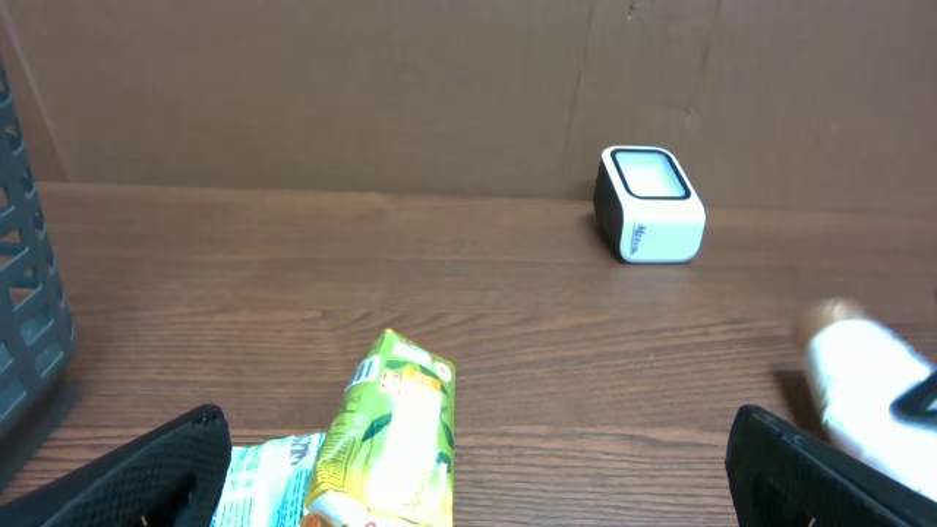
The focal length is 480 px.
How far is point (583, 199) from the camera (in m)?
0.639
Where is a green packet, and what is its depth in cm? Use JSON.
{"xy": [382, 482], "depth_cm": 22.2}
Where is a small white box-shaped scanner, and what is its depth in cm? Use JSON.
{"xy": [646, 199], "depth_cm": 48.3}
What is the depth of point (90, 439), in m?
0.278
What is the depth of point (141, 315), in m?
0.378
